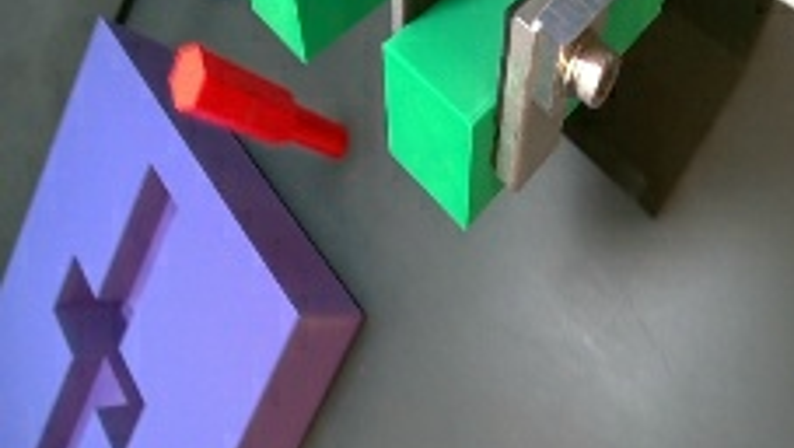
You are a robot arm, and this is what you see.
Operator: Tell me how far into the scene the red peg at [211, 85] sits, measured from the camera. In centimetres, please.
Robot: 22.9 cm.
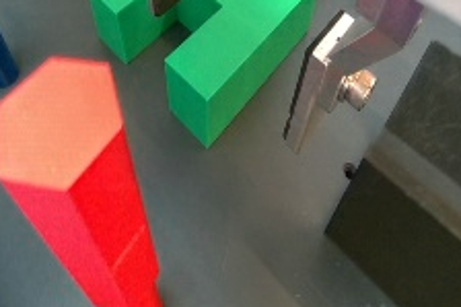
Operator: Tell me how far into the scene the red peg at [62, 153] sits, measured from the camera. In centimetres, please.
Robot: 5.1 cm.
